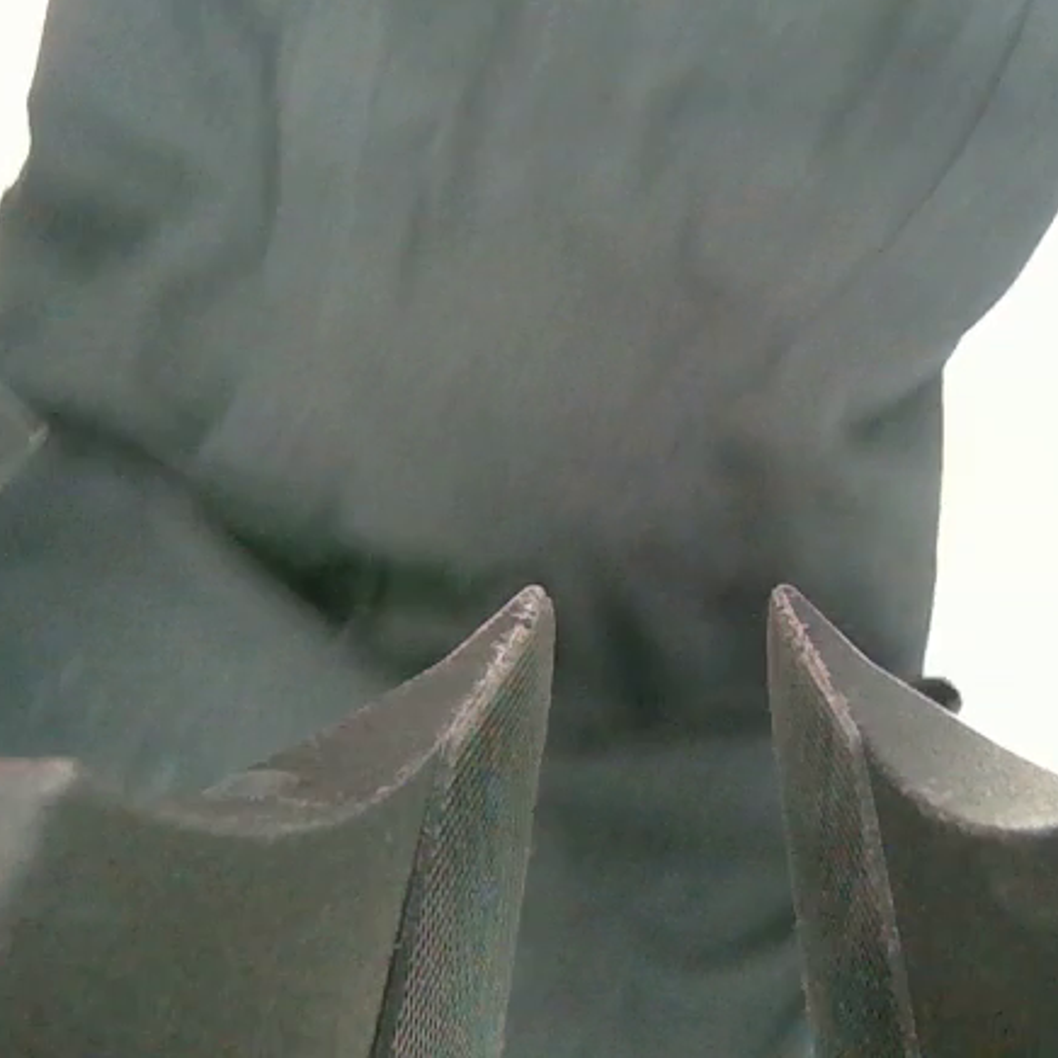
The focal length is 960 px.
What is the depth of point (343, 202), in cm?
24.4
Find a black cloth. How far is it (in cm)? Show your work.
Position in the image: (467, 246)
Edge pixels: (4, 197), (937, 506)
Size in pixels = √((937 − 4)² + (506 − 197)²) = 983 px
Actual size ≈ 25.5 cm
Distance from the camera = focal length × actual size / size in pixels = 960 × 25.5 / 983 = 24.9 cm
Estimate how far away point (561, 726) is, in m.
0.222
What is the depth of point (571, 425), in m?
0.234
